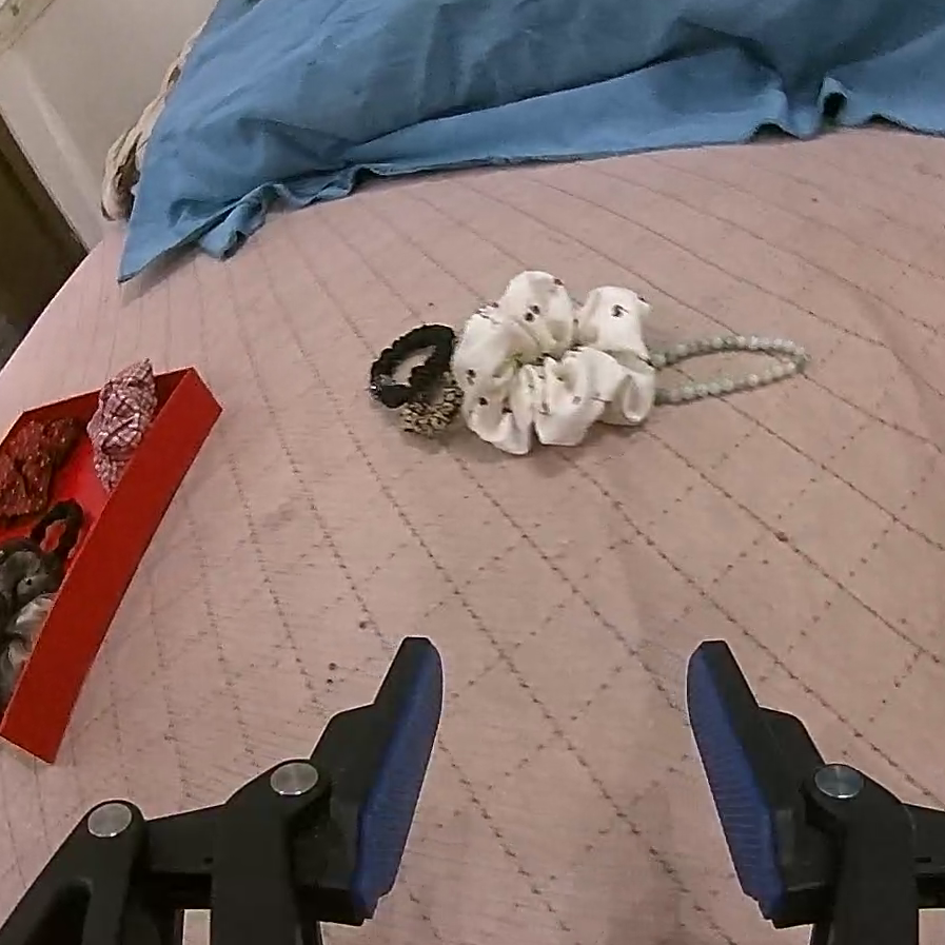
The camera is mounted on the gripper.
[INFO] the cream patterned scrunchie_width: 78 millimeters.
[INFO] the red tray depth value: 280 millimeters.
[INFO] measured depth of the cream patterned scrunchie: 259 millimeters.
